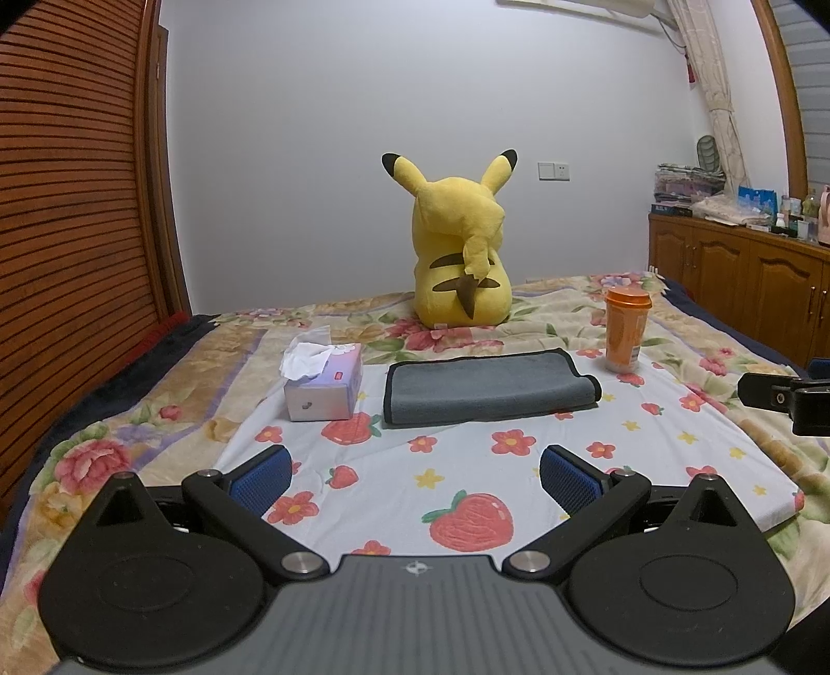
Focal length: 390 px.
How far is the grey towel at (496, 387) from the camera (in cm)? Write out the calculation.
Real size ≈ 30.0 cm
Endpoints: (383, 397), (596, 379)
Size in pixels = √((596 − 383)² + (397 − 379)²) = 214 px
Depth = focal length × real size / size in pixels = 390 × 30.0 / 214 = 54.7 cm
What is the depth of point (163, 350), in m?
0.740
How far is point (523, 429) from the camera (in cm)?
46.7
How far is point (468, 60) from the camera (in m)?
1.461
